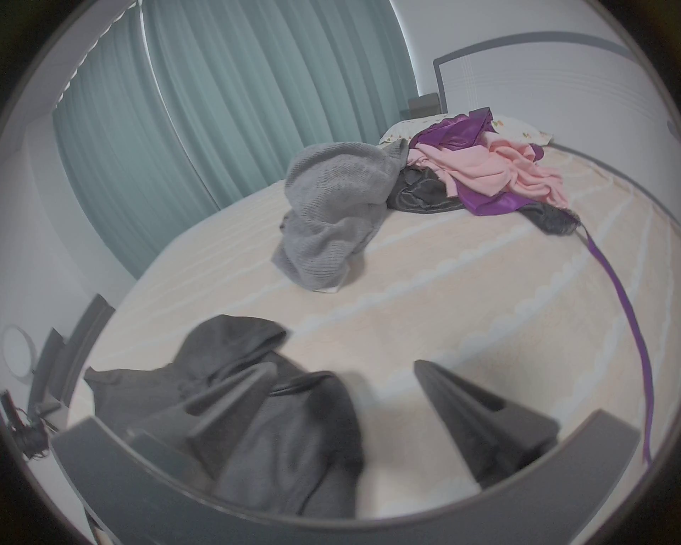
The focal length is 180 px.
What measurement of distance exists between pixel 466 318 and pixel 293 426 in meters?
0.149

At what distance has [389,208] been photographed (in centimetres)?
28.5

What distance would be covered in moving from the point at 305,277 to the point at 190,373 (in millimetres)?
145

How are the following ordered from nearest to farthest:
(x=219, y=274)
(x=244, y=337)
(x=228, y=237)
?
(x=244, y=337) < (x=219, y=274) < (x=228, y=237)

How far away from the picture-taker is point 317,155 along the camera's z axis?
0.219 m

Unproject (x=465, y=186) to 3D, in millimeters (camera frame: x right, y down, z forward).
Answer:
(180, -123, 218)

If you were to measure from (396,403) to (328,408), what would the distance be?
4.2 centimetres

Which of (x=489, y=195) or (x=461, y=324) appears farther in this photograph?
(x=489, y=195)

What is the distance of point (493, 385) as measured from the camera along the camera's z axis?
83 mm

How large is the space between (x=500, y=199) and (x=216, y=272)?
497 mm

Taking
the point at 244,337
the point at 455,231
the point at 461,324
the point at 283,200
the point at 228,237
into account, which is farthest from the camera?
the point at 283,200

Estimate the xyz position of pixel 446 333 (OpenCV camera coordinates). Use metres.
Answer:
(0.079, 0.045, 0.121)

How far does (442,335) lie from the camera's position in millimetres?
121

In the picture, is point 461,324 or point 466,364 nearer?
point 466,364

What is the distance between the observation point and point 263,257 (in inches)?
11.46

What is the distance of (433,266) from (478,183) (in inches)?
6.14

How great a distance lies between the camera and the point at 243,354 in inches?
5.16

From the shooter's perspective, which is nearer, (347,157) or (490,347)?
(490,347)

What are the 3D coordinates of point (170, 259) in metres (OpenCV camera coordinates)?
(-0.719, -0.054, 0.603)

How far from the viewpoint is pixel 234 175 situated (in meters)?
1.139

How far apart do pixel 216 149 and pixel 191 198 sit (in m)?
0.449

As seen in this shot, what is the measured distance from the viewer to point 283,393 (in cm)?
11.3

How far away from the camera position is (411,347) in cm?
12.4
